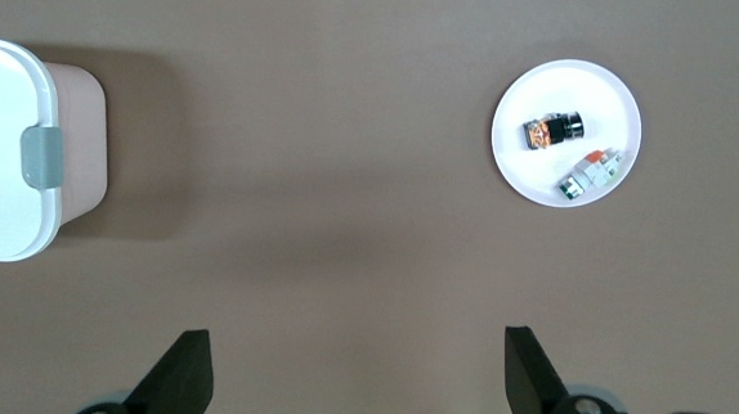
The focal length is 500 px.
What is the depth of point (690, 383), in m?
0.673
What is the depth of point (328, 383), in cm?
70.2
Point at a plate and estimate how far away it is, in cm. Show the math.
Position in the image: (563, 86)
Opposite edges: (492, 133), (640, 133)
Apparent size = 640 - 492 = 148 px
Physical size ≈ 18.3 cm
Depth = focal length · physical size / apparent size = 500 · 18.3 / 148 = 61.8 cm
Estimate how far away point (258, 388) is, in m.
0.709
